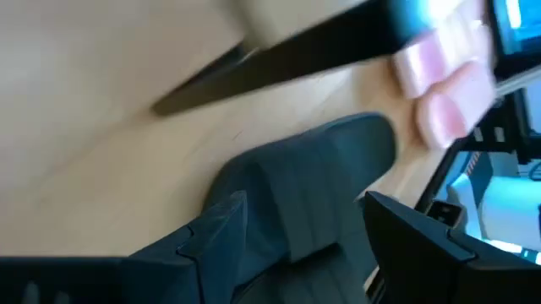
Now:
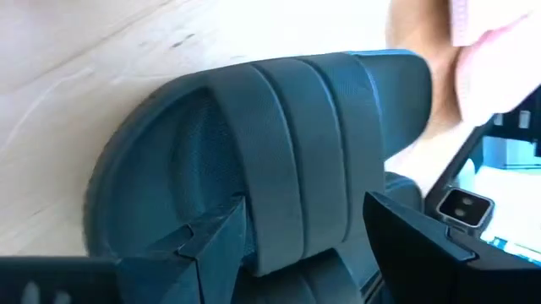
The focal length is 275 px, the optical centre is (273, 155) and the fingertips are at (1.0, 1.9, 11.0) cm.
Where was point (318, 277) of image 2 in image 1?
[334, 264]
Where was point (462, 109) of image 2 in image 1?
[427, 140]
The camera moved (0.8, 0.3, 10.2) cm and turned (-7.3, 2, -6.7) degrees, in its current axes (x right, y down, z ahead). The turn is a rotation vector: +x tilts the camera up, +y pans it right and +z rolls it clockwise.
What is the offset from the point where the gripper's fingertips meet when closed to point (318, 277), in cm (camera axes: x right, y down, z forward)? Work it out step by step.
Match in image 1: (334, 264)
Lens distortion: small
Without the rotation = (334, 264) rotated by (7.3, -2, 6.7) degrees = (311, 230)
Parallax in y = 230 - 277 = -47 px
Pixels from centre = 230 - 155 = 75 px
Depth = (focal length · move down - pixels from centre · move ahead) / parallax = (275 · 0.3 - 75 · 10.2) / (-47) = (82.5 - 765) / (-47) = -682.5 / (-47) = 14.5 cm
Right of the camera = (x - centre x) · depth / focal length = (318 - 273) · 14.5 / 275 = 2.4 cm
Down from the camera = (y - centre y) · depth / focal length = (277 - 155) · 14.5 / 275 = 6.4 cm
Offset = (right, down, depth) - fingertips = (2.4, 6.4, 14.5) - (1.0, 1.9, 11.0) = (1.4, 4.5, 3.5) cm
Between the fingers? no
